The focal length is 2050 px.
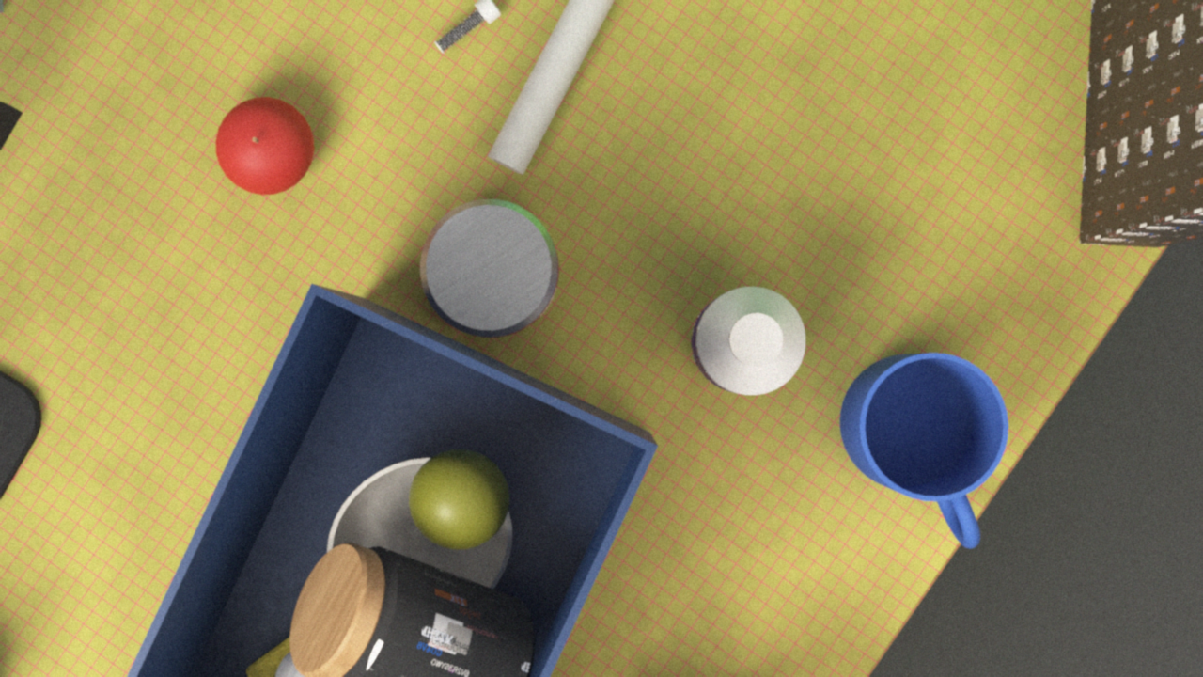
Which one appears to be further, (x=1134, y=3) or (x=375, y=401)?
(x=375, y=401)

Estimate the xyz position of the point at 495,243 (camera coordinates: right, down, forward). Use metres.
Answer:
(-0.065, -0.058, 1.257)

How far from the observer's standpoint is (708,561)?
128.8 centimetres

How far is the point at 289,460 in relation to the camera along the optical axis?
50.00 inches

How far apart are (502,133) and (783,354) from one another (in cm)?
23.5

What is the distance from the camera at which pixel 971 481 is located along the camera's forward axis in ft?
3.920

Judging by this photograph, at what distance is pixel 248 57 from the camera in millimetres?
1294

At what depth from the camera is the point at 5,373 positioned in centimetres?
128.8

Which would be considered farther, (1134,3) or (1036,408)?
(1036,408)

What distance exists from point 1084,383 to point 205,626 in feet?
3.472

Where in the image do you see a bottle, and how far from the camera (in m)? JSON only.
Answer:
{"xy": [748, 340], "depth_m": 1.154}

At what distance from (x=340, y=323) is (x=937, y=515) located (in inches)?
15.44

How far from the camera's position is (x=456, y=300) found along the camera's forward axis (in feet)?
4.122

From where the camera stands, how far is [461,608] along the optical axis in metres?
1.155

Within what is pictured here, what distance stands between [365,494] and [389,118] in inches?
9.52

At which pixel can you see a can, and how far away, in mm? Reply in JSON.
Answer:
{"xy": [489, 268], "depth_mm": 1256}

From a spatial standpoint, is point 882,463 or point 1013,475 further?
point 1013,475

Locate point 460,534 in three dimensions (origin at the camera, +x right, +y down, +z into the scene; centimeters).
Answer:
(-8.0, 11.2, 117.1)

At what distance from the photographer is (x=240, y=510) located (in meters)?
1.159
